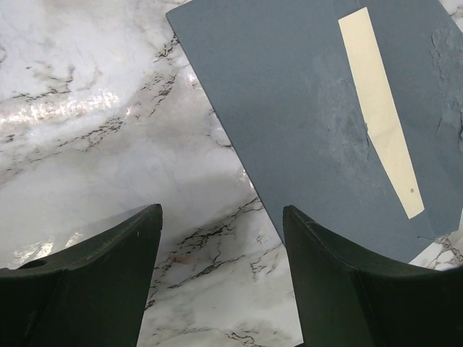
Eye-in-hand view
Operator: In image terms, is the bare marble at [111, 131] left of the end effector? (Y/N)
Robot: Y
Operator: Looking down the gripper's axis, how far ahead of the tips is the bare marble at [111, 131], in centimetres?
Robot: 2.6
